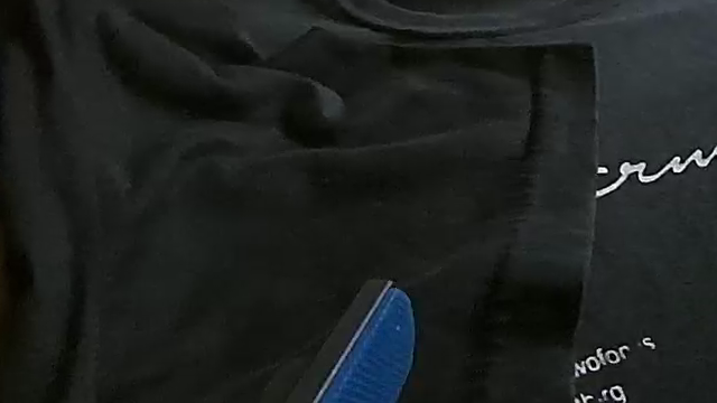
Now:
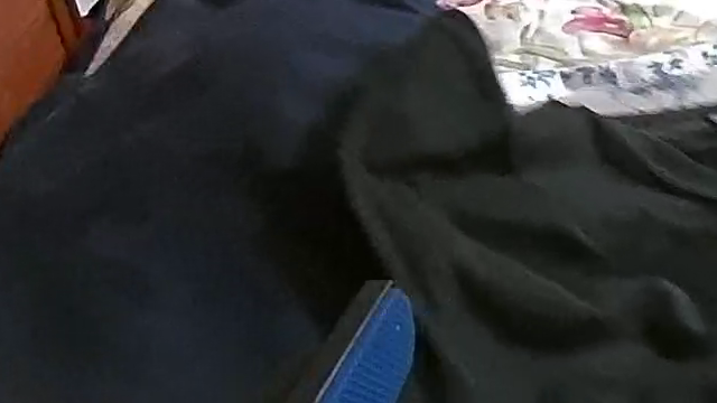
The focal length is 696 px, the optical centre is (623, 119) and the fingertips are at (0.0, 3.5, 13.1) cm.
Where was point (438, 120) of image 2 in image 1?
out of view
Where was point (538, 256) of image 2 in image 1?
[201, 51]
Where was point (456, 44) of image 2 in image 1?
out of view
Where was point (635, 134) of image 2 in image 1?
out of view
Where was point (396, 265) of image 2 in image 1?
[51, 26]
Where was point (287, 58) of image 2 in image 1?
out of view
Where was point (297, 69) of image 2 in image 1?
out of view
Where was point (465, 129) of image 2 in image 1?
out of view
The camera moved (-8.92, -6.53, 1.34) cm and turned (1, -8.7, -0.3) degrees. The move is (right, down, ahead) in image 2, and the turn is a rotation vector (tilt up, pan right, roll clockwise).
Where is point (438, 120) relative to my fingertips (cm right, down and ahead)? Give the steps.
In image 1: out of view, so can't triangulate
Estimated depth ≈ 20.5 cm
Right of the camera ≈ -5.6 cm
Down from the camera ≈ 0.0 cm
From the fingertips = (right, down, depth) - fingertips = (-5.6, 0.0, 20.5) - (0.0, 3.5, 13.1) = (-5.6, -3.5, 7.4) cm
Would the fingertips close on that exact spot? no
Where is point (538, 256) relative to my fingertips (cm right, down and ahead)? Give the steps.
In image 1: (201, 51)
Lens distortion: too large to triangulate
Estimated depth ≈ 22.0 cm
Right of the camera = (x - centre x) * depth / focal length = (538 - 623) * 22.0 / 696 = -2.7 cm
Down from the camera = (y - centre y) * depth / focal length = (256 - 119) * 22.0 / 696 = 4.3 cm
From the fingertips = (right, down, depth) - fingertips = (-2.7, 4.3, 22.0) - (0.0, 3.5, 13.1) = (-2.7, 0.8, 8.9) cm
Would the fingertips close on that exact spot? no
